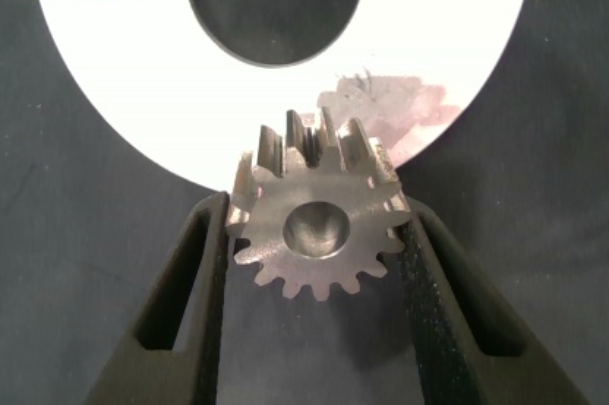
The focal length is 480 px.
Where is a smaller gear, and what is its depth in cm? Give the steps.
Pixel: (318, 233)
Opposite edges: (235, 189), (404, 223)
Span in the image = √((404 - 235)² + (223 - 189)²) = 172 px
Actual span ≈ 3.9 cm
Depth = focal length × actual span / span in the image = 480 × 3.9 / 172 = 10.9 cm
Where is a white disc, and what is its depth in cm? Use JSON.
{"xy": [139, 81], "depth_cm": 14.6}
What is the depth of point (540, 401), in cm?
6.9
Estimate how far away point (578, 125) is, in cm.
15.1
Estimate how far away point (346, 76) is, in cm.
14.2
